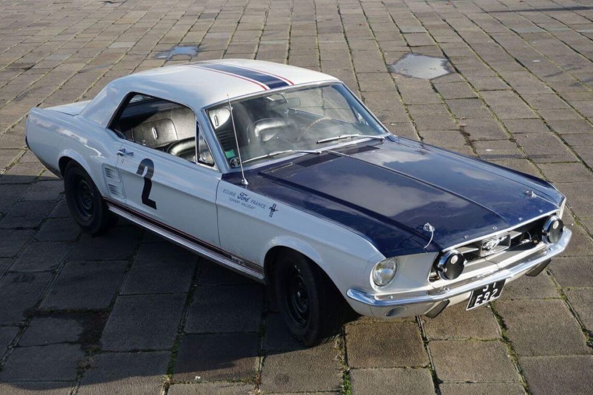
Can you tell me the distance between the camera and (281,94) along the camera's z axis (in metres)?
5.17

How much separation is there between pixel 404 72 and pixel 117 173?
624cm

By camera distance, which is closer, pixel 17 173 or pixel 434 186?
pixel 434 186

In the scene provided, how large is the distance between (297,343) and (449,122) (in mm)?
4870

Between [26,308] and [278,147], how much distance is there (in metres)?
2.09

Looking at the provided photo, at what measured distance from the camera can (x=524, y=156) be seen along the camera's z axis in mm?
7433

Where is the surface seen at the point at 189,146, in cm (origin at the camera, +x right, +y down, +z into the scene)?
(-81, -39, 535)

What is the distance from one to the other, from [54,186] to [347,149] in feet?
11.6

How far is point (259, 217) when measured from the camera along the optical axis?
4.34 meters

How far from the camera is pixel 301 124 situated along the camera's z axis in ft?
16.9

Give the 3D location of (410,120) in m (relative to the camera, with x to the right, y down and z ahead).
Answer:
(1.40, -0.94, 8.61)

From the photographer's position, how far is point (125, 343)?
4.47 m

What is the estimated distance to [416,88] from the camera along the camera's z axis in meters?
9.94

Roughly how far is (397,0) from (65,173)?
40.7 ft

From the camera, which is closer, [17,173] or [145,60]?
[17,173]

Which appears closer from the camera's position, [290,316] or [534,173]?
[290,316]

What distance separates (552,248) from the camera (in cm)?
438

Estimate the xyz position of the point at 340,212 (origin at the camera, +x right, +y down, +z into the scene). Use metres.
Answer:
(0.26, 0.09, 4.09)

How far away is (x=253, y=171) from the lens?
472 centimetres

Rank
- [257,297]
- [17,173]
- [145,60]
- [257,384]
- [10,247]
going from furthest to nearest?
1. [145,60]
2. [17,173]
3. [10,247]
4. [257,297]
5. [257,384]

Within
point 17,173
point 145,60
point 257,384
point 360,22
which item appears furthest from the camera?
point 360,22

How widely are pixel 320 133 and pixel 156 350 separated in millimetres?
1931

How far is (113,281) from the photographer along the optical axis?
5.28 m
